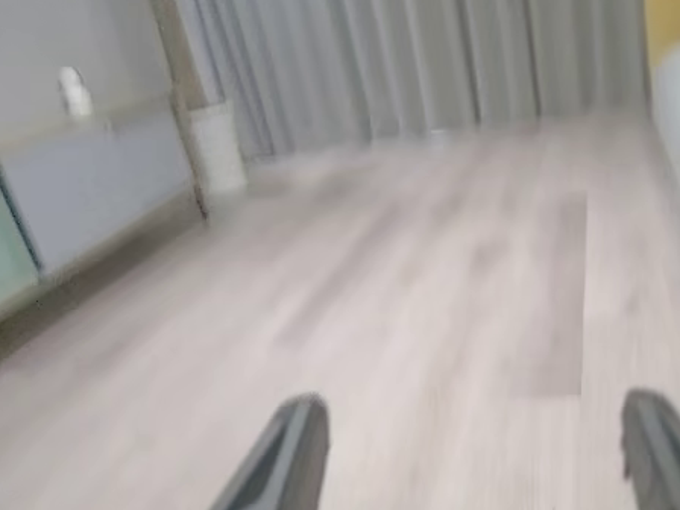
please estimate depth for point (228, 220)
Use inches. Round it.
Approx. 121in.
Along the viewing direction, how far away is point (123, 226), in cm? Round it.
Approx. 260cm.
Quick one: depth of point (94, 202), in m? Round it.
Approx. 2.49m.
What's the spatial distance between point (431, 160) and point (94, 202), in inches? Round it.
Approx. 56in.
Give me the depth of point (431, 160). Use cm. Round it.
Approx. 329cm.
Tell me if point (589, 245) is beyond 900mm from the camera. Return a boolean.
True
